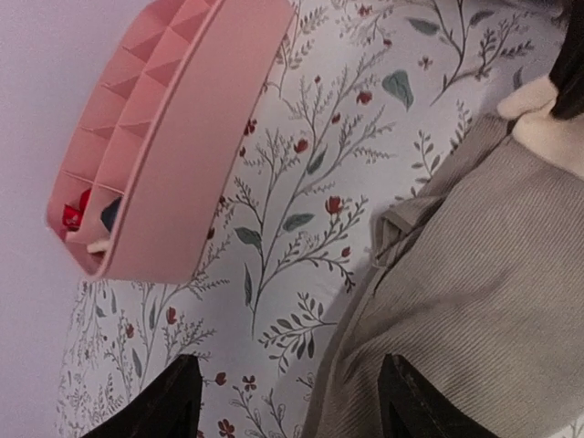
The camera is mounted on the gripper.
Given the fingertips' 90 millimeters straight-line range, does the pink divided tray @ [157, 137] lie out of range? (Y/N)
Y
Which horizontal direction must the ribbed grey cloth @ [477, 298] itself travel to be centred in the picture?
left
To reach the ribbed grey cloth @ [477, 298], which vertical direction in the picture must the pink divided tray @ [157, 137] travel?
down
